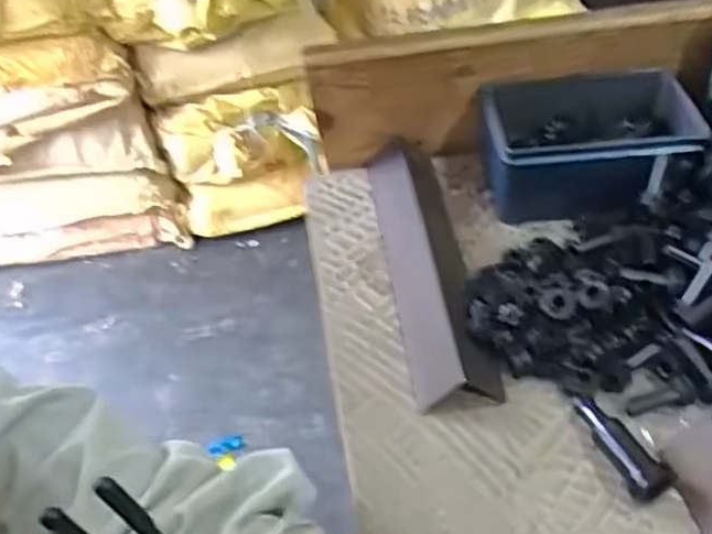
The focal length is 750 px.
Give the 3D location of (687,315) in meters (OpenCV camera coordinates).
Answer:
(0.192, 0.028, 0.418)

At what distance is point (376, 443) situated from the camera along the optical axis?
1.336ft

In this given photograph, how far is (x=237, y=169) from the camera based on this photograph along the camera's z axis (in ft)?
5.980

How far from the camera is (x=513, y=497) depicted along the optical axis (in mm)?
377

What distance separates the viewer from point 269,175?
1.844 metres

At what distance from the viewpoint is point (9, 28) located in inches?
65.86

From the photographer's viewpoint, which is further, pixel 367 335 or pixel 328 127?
pixel 328 127

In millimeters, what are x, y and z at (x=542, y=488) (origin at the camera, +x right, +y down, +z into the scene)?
(96, 114, 378)

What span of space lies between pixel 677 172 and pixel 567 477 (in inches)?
9.25

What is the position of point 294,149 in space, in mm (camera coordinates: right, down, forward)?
(-140, -278, 1812)

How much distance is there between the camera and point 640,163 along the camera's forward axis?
1.607ft

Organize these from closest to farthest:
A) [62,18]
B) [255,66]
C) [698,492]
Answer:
[698,492]
[62,18]
[255,66]

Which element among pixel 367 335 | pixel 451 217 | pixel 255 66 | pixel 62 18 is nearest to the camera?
pixel 367 335

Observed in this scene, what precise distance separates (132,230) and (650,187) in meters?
1.607

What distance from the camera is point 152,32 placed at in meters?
1.663

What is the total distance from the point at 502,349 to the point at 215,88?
146.5cm

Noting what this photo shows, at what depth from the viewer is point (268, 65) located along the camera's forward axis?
1877 mm

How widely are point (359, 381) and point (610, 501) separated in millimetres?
155

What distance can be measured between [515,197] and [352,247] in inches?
4.76

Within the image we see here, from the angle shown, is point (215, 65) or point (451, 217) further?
point (215, 65)

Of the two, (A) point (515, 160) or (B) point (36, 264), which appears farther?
(B) point (36, 264)

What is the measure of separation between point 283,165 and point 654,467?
1.550 meters

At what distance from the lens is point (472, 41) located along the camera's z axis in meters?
0.544
